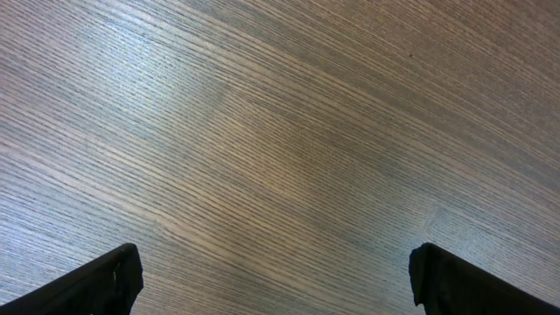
How far off is the point at (437, 17) from whoever took this picture (meters)? Tell me briefly. The camera is 0.180m from the point at (437, 17).
How far is the point at (138, 101) from where the picture was taken (meters)? Tell me briefly. Estimated at 0.165m.
Tell me if the point at (115, 57) is beyond 0.07m from the camera. Answer yes or no. Yes.
how far apart the point at (321, 115) and the point at (477, 68)
Report lengths in meters. Tell me briefly. I get 0.111m.
From this vantage point, how far off is the point at (477, 68) (meters)? Tell me briefly. Approximately 0.188m.
